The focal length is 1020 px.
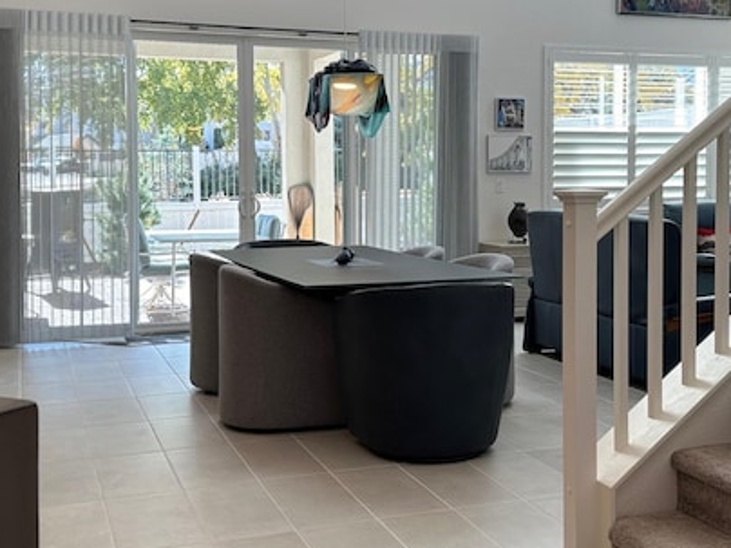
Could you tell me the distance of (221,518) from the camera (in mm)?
3799

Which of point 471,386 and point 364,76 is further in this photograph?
point 364,76

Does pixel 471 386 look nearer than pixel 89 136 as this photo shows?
Yes

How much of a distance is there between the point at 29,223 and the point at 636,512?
5.54m

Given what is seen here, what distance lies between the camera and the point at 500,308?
14.5ft

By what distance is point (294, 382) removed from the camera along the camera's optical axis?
4971mm

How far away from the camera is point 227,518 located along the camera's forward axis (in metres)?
3.80

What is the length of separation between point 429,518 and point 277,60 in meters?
5.14

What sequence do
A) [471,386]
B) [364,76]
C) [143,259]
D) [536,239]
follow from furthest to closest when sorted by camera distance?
[143,259] → [536,239] → [364,76] → [471,386]

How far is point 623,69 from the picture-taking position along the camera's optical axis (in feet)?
29.3

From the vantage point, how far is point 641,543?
9.64 ft

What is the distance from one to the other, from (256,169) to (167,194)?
733 mm

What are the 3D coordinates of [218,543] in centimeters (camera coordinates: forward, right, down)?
(354, -50, 91)

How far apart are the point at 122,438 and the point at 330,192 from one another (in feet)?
12.4

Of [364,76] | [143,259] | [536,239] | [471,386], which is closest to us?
[471,386]

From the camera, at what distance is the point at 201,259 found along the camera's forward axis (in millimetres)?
6071

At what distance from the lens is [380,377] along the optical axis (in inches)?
173

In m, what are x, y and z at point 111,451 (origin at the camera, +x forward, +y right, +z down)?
(4.72, -1.15, 0.80)

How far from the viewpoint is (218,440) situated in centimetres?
487

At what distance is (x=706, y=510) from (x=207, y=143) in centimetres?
577

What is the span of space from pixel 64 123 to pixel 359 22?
2438 millimetres

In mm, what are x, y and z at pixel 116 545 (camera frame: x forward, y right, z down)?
(3543, -841, 916)

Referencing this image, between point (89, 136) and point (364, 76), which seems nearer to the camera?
point (364, 76)
